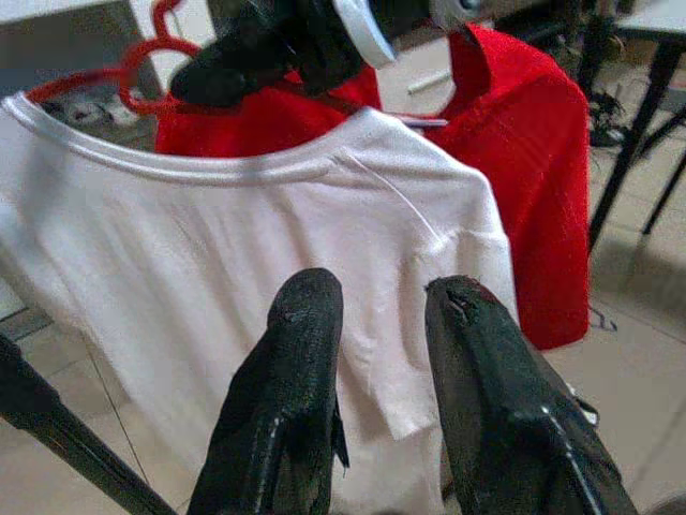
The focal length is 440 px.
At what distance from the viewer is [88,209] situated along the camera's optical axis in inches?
12.72

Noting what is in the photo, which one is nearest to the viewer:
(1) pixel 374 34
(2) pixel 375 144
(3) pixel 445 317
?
(3) pixel 445 317

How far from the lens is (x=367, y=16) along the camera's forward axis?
169mm

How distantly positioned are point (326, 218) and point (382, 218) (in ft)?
0.118

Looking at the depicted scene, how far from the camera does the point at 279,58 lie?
192 millimetres

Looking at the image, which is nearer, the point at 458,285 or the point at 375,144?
the point at 458,285

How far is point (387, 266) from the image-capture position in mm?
296

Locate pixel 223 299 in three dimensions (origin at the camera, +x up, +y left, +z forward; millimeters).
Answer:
(-30, 95, 344)

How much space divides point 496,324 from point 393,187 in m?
0.197

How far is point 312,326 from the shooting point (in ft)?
0.247

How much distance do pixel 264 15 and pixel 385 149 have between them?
3.81 inches

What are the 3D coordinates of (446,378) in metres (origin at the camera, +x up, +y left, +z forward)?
(-0.021, -0.019, 0.080)

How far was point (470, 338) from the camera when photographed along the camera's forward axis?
2.82 inches

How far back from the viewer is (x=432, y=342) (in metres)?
0.094

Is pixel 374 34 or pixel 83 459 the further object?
pixel 83 459

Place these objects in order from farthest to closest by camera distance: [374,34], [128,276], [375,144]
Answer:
[128,276] > [375,144] > [374,34]

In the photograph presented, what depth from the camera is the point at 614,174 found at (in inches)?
30.99

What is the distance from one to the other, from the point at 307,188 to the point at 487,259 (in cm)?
12.1

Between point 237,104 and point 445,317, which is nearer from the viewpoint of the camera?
point 445,317

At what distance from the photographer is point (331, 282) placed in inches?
3.64

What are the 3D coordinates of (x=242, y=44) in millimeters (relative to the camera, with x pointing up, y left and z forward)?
(94, 44, 188)

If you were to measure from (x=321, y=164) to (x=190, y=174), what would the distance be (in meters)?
0.089
